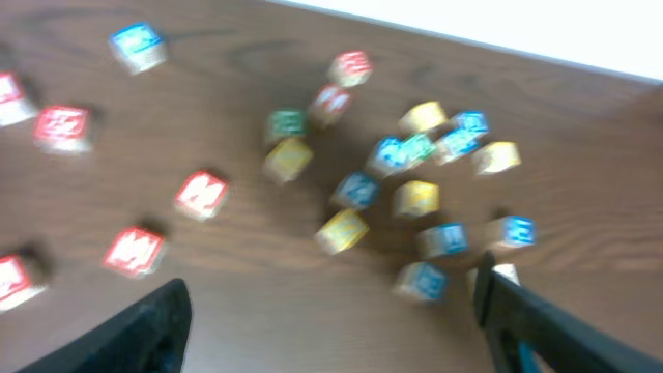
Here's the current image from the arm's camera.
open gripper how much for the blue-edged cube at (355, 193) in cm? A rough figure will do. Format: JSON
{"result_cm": 4}

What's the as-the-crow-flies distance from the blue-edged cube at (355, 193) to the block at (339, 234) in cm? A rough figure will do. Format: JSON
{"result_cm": 6}

